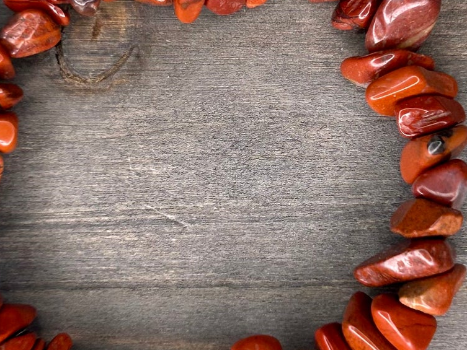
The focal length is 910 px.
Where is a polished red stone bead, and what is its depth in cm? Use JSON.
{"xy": [406, 262], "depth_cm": 11.8}
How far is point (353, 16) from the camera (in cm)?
12.2
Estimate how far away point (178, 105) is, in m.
0.13
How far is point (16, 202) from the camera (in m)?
0.13
